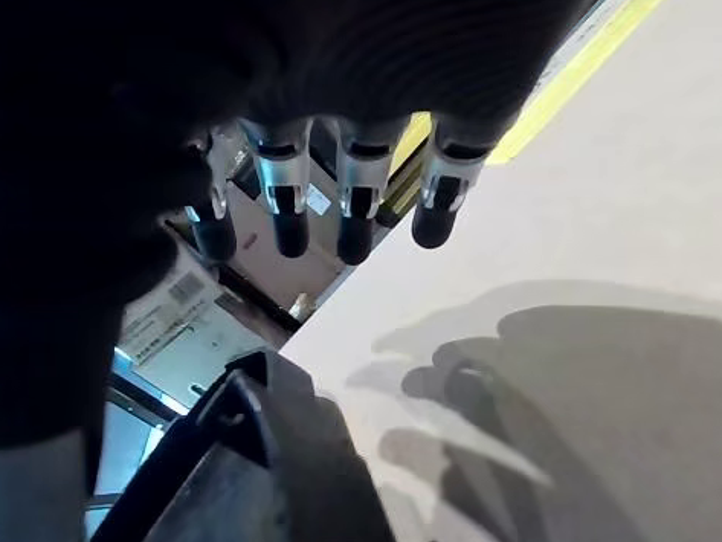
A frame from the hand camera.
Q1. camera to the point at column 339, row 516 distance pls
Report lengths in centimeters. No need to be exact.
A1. 6 cm.

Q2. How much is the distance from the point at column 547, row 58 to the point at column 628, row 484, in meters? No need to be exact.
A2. 0.08 m.

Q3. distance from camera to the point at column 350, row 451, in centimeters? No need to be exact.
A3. 7 cm.

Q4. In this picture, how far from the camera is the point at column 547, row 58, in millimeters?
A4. 82 mm.

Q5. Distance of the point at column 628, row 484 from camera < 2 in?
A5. No.

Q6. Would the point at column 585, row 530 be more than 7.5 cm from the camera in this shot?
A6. Yes.

